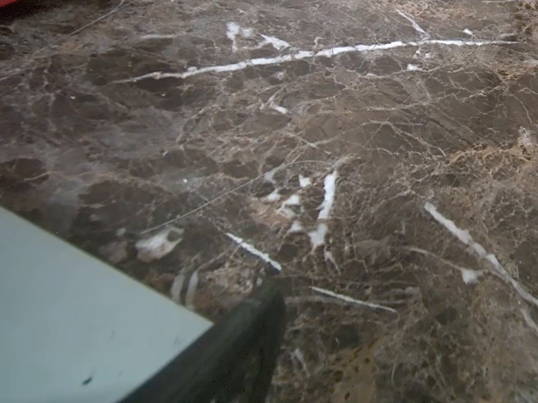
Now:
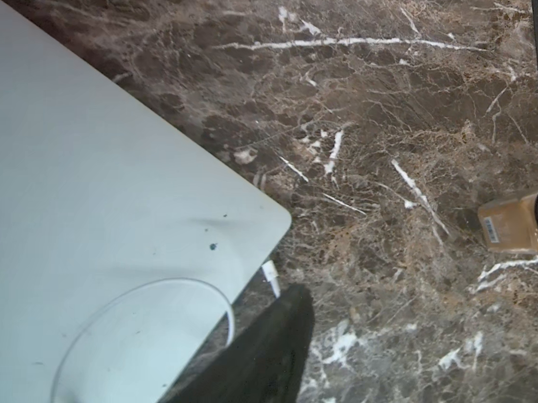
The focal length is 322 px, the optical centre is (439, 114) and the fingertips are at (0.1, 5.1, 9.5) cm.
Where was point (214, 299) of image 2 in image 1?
out of view
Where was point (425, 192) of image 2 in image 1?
[491, 247]
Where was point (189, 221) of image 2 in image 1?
out of view
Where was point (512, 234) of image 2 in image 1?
out of view
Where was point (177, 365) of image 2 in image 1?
out of view
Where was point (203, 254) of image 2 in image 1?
out of view
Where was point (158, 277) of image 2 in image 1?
out of view
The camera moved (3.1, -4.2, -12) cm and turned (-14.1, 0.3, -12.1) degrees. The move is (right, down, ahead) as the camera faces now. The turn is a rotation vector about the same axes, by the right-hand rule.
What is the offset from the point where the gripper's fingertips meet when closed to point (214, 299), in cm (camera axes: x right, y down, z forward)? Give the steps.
In image 1: out of view, so can't triangulate
Estimated depth ≈ 22.1 cm
Right of the camera ≈ -15.5 cm
Down from the camera ≈ 11.9 cm
Offset = (right, down, depth) - fingertips = (-15.5, 11.9, 22.1) - (0.1, 5.1, 9.5) = (-15.6, 6.8, 12.6) cm
Would the fingertips close on that exact spot? no
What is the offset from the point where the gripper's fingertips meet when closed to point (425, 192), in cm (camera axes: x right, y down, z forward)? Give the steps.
In image 1: (491, 247)
Lens distortion: small
With the camera's turn undone = (491, 247) rotated by (14.1, -0.3, 12.1) degrees = (467, 169)
Shift in x = 467 - 425 = 42 px
Pixels from centre = 467 - 439 = 28 px
Depth = (focal length · move right - pixels from centre · move ahead) / shift = (322 · 3.1 - 28 · (-12)) / 42 = (998.2 - (-336)) / 42 = 1334.2 / 42 = 31.8 cm
Right of the camera ≈ -1.5 cm
Down from the camera ≈ 7.1 cm
Offset = (right, down, depth) - fingertips = (-1.5, 7.1, 31.8) - (0.1, 5.1, 9.5) = (-1.6, 2.0, 22.3) cm
Would the fingertips close on that exact spot? no
